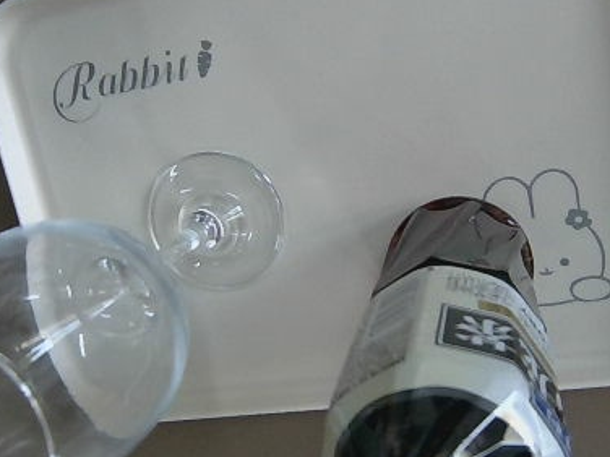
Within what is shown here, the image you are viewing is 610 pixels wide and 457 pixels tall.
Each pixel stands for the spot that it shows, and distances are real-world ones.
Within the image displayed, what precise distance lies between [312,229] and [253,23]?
0.100 m

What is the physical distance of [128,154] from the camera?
0.373 m

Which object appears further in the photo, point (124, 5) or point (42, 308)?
point (124, 5)

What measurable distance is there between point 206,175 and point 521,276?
0.169 metres

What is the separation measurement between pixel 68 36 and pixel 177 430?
21.1 cm

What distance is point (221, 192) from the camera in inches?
14.41

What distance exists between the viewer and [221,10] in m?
0.343

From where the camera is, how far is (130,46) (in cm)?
35.8

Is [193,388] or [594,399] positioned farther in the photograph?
[193,388]

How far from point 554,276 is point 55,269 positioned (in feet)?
0.727

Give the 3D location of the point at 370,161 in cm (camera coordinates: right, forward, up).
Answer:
(3.0, 34.5, 3.1)

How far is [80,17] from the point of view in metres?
0.360

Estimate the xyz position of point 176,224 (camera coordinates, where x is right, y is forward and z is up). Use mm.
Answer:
(-64, 375, 2)

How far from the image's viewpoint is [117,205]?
0.382 metres

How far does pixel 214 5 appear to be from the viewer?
34.3 centimetres

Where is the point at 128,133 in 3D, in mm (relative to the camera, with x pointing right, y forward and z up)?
(-86, 370, 47)

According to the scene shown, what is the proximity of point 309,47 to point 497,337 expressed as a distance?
19.2 centimetres

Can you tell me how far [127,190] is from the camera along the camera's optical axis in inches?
14.90

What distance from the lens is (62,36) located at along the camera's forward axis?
0.365m

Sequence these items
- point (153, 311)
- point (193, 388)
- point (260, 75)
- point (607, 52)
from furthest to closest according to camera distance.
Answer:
1. point (193, 388)
2. point (260, 75)
3. point (607, 52)
4. point (153, 311)

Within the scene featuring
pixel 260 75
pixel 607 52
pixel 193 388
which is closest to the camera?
pixel 607 52

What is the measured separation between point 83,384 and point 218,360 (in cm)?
19.3

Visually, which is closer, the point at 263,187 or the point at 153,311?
the point at 153,311
